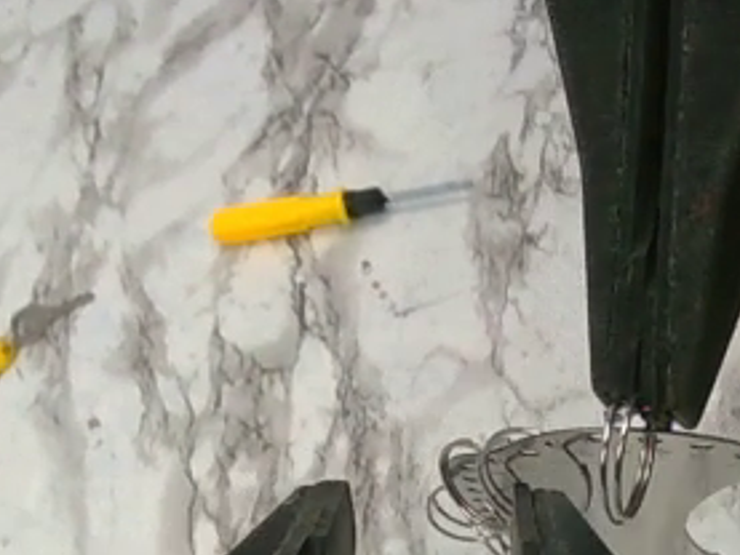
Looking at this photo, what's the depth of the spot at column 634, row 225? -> 0.155 m
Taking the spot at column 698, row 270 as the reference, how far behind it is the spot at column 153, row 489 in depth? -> 0.378 m
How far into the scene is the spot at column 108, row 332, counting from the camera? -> 0.591 m
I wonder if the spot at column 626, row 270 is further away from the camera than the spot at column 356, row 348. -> no
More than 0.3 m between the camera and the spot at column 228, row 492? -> yes
